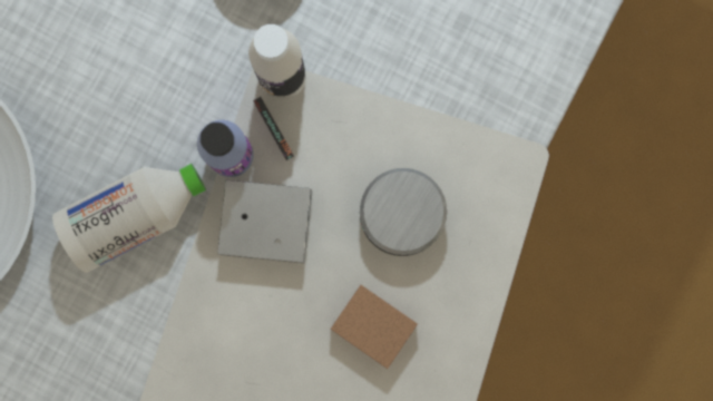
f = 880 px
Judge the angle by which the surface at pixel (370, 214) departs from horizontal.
Around 1 deg
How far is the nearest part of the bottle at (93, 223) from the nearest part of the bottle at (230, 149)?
Around 1.3 centimetres
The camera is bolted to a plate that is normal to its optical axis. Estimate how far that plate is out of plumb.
Around 84 deg
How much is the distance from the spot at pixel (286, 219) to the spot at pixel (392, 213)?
Around 10.3 centimetres
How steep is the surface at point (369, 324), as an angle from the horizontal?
Around 0 deg
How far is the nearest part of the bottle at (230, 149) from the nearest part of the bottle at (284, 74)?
Around 4.9 centimetres
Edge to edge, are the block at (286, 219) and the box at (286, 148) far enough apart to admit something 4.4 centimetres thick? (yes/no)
No
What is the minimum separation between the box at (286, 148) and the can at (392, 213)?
Around 8.1 centimetres
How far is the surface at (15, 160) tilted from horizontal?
Around 33 deg
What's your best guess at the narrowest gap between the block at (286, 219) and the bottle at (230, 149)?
Around 0.6 centimetres
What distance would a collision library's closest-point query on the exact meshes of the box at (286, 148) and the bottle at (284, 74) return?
Around 0.8 centimetres
